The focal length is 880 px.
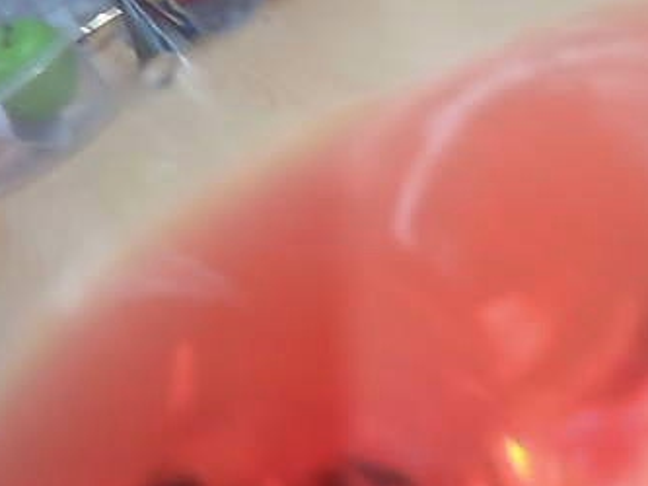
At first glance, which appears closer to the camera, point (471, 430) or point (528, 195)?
point (471, 430)

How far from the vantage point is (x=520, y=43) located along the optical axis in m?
0.476

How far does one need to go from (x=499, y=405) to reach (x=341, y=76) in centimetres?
35.3

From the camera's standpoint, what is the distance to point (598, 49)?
0.419m

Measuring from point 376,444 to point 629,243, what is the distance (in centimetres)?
10.9

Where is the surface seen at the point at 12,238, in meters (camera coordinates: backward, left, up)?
(-0.686, 0.223, 0.002)

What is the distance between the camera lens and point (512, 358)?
0.916 feet

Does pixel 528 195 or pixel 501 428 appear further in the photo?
pixel 528 195

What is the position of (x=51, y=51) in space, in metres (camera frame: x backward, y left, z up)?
(-0.766, 0.215, 0.152)

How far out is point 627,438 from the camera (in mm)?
226

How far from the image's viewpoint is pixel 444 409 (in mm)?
280

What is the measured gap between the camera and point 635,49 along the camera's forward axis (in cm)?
39.8

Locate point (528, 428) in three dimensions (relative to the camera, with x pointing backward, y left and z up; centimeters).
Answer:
(-25.1, -5.9, -5.4)

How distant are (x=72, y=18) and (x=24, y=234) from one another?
37.4 centimetres

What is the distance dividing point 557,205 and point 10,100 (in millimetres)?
549

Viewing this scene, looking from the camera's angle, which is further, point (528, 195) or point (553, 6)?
point (553, 6)

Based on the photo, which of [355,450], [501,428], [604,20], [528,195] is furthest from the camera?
[604,20]

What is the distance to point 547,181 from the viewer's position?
13.89 inches

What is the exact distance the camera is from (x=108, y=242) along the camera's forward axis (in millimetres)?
564

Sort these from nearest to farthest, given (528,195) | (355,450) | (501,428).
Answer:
1. (501,428)
2. (355,450)
3. (528,195)

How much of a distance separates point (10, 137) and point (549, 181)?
0.545 metres

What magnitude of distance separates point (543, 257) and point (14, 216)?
0.522 metres

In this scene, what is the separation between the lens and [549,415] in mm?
250
